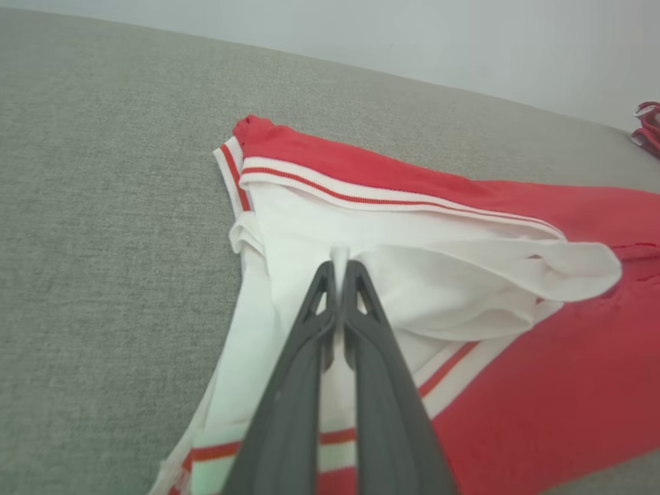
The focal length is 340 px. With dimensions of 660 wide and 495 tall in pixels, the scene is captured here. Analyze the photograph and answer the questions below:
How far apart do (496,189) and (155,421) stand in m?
0.232

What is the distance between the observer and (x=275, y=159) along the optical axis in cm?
18.0

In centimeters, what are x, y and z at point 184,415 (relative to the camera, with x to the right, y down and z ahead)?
(-5.1, 6.0, 11.5)

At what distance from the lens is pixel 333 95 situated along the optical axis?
291 millimetres

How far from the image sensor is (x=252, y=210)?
167 mm

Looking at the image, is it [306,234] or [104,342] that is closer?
[104,342]

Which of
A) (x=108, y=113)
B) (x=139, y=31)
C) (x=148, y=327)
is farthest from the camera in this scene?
(x=139, y=31)

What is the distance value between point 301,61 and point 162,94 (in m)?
0.165

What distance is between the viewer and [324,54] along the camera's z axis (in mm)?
550

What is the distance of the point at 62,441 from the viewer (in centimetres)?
10.2

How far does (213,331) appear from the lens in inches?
5.29

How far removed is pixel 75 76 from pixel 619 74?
885mm

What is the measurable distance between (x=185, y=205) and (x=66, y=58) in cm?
18.3

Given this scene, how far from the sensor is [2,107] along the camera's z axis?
18.7cm

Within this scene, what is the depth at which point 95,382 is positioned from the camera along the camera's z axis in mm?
114

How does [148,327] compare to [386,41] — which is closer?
[148,327]

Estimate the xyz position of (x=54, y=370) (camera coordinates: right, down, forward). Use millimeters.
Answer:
(-96, 43, 113)

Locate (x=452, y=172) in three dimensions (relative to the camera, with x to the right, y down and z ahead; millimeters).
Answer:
(91, -56, 247)

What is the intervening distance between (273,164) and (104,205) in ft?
0.271

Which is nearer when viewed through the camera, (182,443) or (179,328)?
(182,443)

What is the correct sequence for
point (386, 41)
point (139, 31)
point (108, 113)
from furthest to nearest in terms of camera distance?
point (386, 41) > point (139, 31) > point (108, 113)

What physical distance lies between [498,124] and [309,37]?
33.9 centimetres

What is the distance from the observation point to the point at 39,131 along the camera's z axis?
179 millimetres
